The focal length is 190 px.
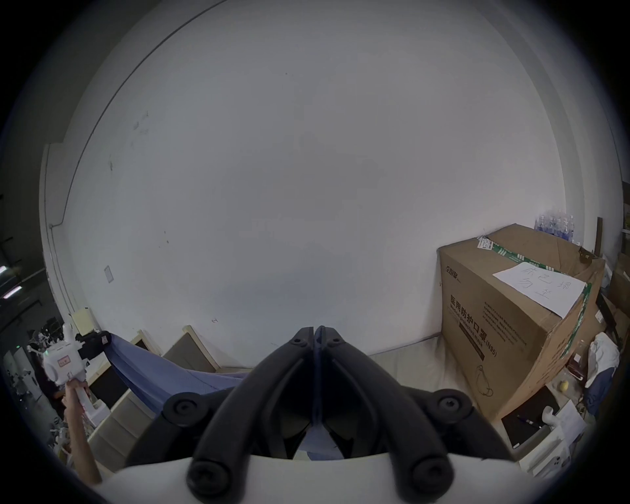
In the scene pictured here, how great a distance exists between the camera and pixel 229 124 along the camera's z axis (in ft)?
2.186

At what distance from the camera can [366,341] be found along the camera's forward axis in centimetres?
88.5

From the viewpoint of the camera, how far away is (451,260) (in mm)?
616

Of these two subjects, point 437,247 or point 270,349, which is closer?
point 437,247

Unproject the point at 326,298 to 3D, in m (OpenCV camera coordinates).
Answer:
(0.055, 0.213, 0.845)

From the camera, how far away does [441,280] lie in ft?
2.481

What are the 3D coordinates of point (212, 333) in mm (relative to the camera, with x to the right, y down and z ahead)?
(-660, 524, 1014)

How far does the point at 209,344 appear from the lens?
1.051 m

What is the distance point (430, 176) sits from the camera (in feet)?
2.092

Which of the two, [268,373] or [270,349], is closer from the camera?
[268,373]

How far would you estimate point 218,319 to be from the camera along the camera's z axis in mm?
967

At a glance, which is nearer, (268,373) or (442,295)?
(268,373)

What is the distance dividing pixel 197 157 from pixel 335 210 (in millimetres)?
721

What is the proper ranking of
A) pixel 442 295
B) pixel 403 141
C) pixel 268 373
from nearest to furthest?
pixel 268 373
pixel 403 141
pixel 442 295

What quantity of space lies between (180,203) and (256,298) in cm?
64.7

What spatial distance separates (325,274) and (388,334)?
47.5 centimetres

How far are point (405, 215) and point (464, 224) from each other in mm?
306

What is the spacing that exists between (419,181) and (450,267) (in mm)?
373

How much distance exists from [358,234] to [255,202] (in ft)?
1.496

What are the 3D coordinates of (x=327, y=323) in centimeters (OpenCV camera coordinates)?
(6.3, 35.4, 88.3)

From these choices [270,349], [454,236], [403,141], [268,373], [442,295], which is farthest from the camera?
[270,349]

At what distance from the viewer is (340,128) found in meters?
0.633

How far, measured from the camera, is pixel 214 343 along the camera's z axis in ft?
3.406
